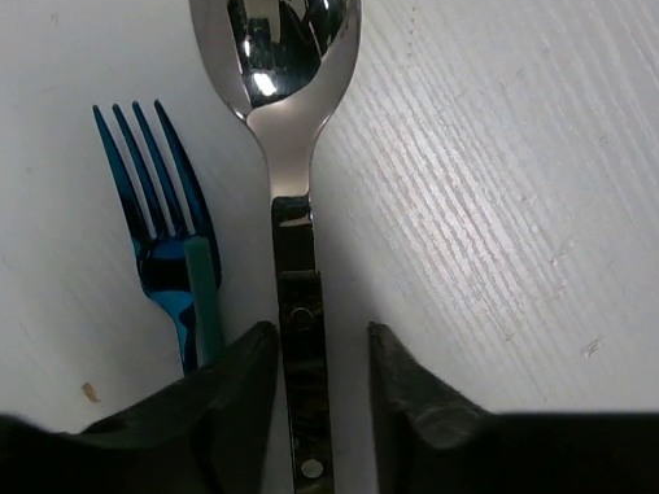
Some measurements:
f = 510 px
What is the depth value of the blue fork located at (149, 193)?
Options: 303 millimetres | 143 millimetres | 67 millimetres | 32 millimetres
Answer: 143 millimetres
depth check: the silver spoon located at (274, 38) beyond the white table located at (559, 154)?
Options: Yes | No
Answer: No
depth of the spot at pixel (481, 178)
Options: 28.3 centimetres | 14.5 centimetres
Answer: 14.5 centimetres
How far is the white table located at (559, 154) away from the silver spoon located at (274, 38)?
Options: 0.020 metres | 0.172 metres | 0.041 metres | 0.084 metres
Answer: 0.084 metres
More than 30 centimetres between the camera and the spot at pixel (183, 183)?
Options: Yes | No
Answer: No
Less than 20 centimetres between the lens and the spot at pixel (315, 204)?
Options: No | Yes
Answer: Yes
